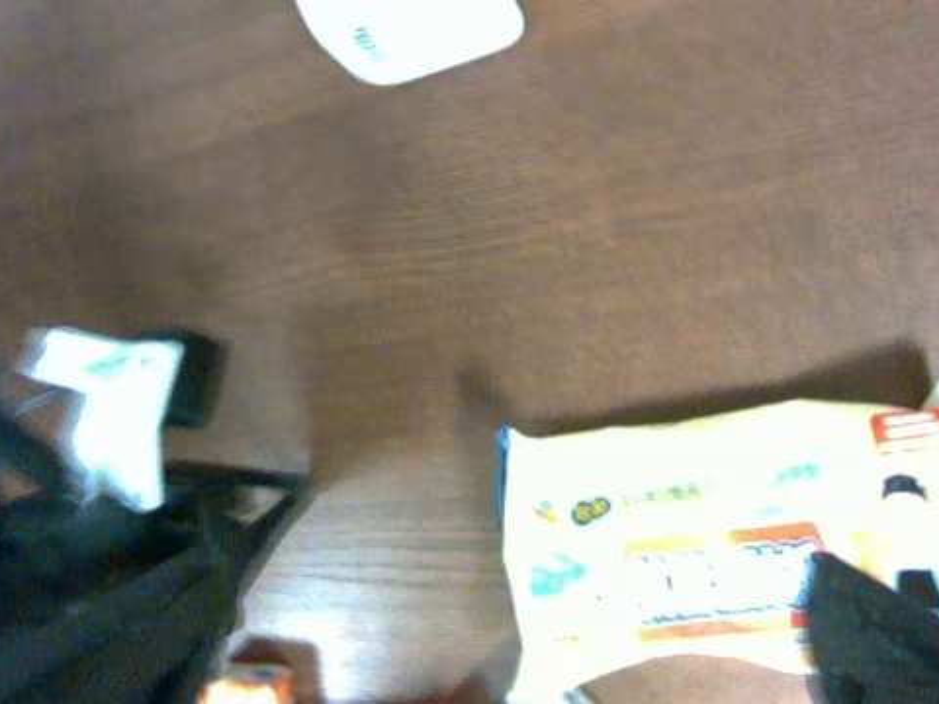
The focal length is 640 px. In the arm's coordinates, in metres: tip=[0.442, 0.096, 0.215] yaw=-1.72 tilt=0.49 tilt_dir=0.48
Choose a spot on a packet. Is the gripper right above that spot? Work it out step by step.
Packet: at (670, 519)
Spot straight below the gripper: (650, 404)
Gap right in the image ~ 0.010 m
Gap up in the image ~ -0.055 m
Image right, in the arm's axes = (cos(yaw), sin(yaw)) = (cos(-1.72), sin(-1.72)) = (-0.149, -0.989)
Image up, in the arm's axes = (-sin(yaw), cos(yaw)) = (0.989, -0.149)
Move = gap right * image right + gap up * image up = 0.010 * (-0.149, -0.989) + (-0.055) * (0.989, -0.149) = (-0.056, -0.002) m
New position = tip + move = (0.442, 0.096) + (-0.056, -0.002) = (0.386, 0.094) m
Length of the move = sqrt((-0.056)**2 + (-0.002)**2) = 0.056 m
Lined up (within 0.02 m)? 0.056 >= 0.02, so no
